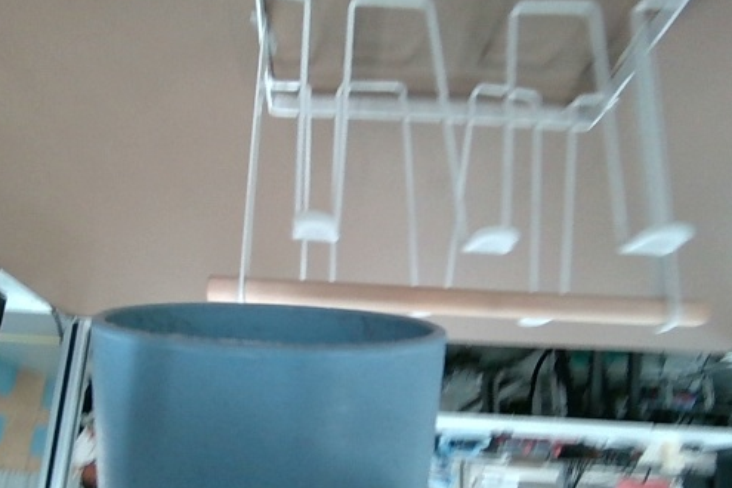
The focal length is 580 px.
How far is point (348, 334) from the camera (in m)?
0.15
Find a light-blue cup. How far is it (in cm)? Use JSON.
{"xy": [268, 429], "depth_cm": 8.9}
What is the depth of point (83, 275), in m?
0.79
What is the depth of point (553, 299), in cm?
28.8
